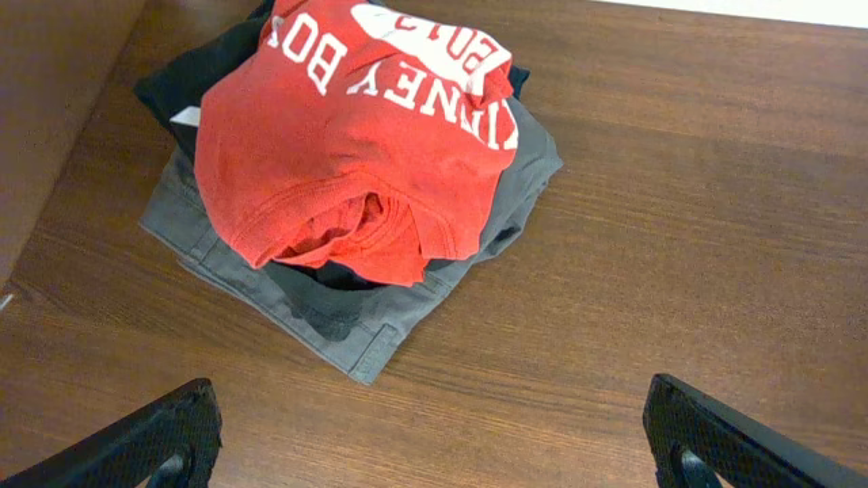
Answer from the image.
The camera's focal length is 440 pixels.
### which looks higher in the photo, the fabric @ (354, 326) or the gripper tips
the fabric @ (354, 326)

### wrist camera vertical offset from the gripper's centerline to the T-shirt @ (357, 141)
up by 1.0 cm

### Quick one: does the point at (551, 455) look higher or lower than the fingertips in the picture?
lower

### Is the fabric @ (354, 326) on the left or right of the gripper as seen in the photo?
left

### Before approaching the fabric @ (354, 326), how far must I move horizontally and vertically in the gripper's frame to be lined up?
left by 6.1 cm, then down by 12.9 cm

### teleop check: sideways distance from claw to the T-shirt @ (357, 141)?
left by 4.8 cm

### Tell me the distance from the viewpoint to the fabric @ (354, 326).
33.2 cm

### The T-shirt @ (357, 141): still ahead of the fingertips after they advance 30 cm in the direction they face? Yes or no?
no

